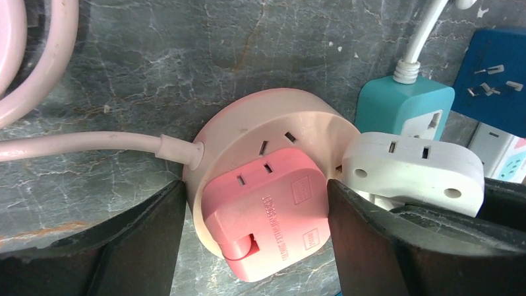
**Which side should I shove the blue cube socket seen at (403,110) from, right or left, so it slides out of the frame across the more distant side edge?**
Right

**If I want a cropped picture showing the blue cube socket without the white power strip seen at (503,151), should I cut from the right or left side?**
Right

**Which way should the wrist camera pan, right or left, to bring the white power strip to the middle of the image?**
Right

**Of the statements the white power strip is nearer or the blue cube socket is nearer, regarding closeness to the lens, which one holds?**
The blue cube socket is nearer

